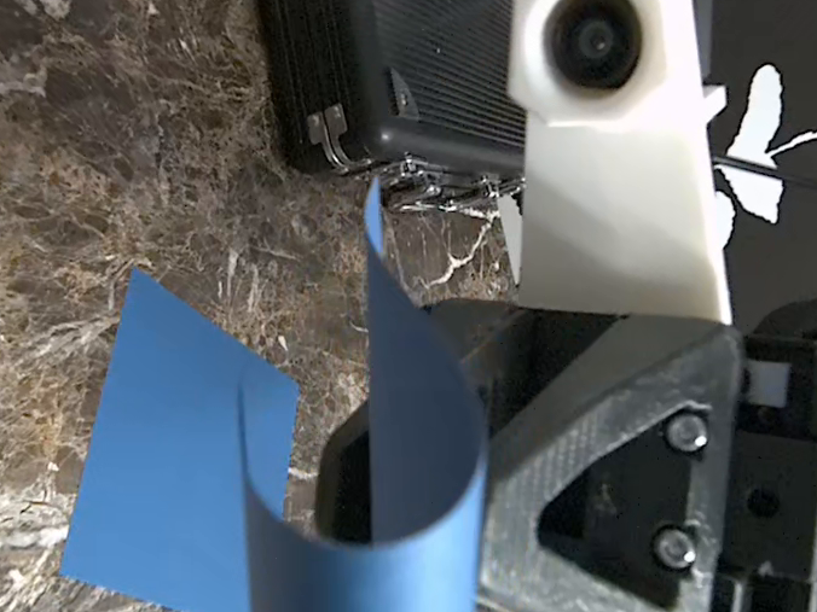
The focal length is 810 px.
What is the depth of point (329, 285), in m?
0.465
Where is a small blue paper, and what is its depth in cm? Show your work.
Pixel: (158, 511)
Edges: (152, 602), (222, 331)
Apparent size = sqrt((222 - 152)^2 + (602 - 331)^2) = 280 px
Real size: about 11.6 cm
Distance from the camera = focal length * real size / apparent size = 810 * 11.6 / 280 = 33.6 cm
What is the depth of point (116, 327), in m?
0.323
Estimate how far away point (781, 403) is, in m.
0.161
